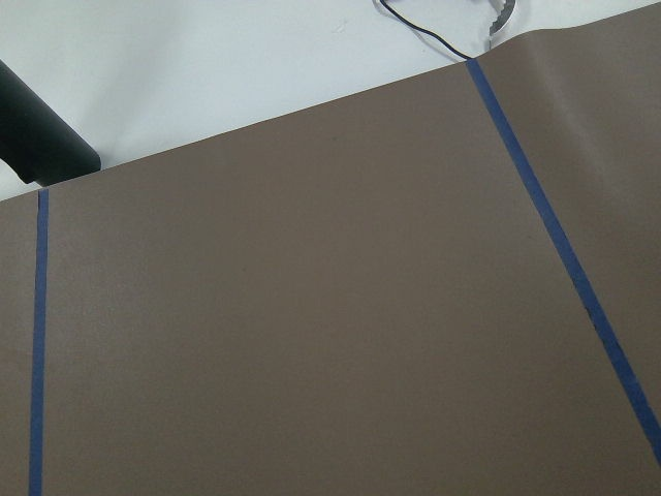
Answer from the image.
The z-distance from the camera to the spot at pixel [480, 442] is 30.2 cm.
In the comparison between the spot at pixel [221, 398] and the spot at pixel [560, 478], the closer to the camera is the spot at pixel [560, 478].
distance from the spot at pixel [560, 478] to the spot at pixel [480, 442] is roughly 4.9 cm
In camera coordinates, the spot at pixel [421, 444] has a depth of 30.7 cm.
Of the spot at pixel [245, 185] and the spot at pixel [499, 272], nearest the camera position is the spot at pixel [499, 272].
